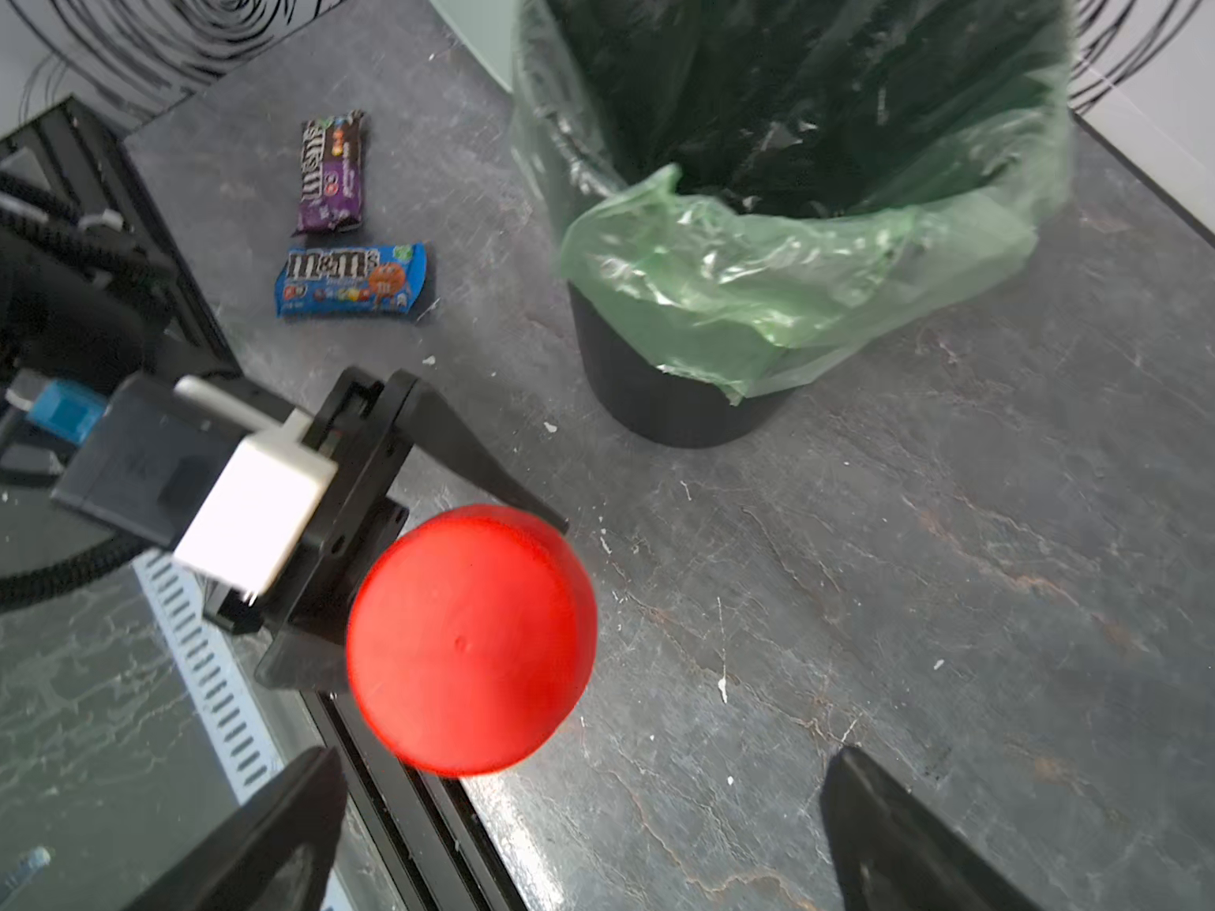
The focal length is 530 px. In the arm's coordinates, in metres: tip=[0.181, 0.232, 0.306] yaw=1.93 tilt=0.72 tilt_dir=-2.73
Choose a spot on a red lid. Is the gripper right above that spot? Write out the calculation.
Red lid: pixel (475, 620)
Spot straight below the gripper: (606, 661)
Error right in the picture ≈ -0.031 m
Error up in the picture ≈ 0.025 m
Picture right, in the arm's axes = (cos(yaw), sin(yaw)) = (cos(1.93), sin(1.93)) = (-0.352, 0.936)
Picture up, in the arm's axes = (-sin(yaw), cos(yaw)) = (-0.936, -0.352)
Move = error right × picture right + error up × picture up = -0.031 × (-0.352, 0.936) + 0.025 × (-0.936, -0.352) = (-0.012, -0.038) m
Target = tip + move = (0.181, 0.232) + (-0.012, -0.038) = (0.169, 0.194) m
Length of the move = √((-0.012)² + (-0.038)²) = 0.040 m
Lined up (within 0.02 m)? 0.040 ≥ 0.02, so no
